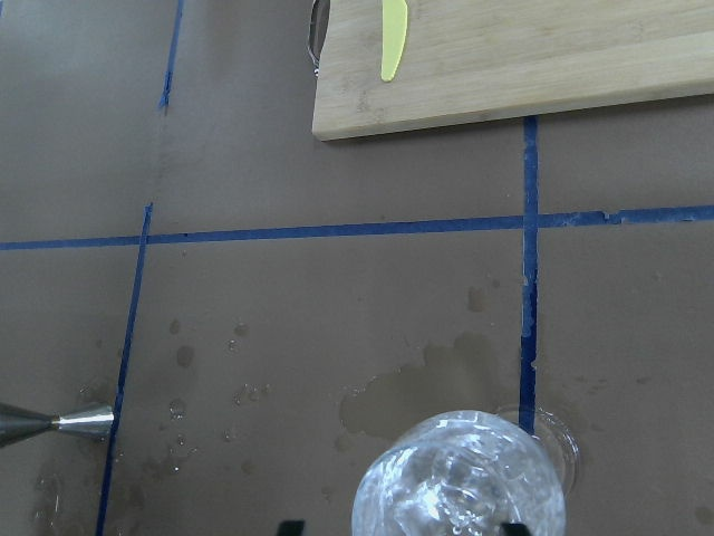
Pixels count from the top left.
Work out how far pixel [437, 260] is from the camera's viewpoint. approx. 40.4 centimeters
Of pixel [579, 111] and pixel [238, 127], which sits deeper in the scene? pixel [238, 127]
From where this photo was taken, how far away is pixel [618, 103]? approx. 36.1 centimeters
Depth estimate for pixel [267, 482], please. approx. 43.2 centimeters
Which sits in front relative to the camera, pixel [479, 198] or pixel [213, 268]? pixel [479, 198]
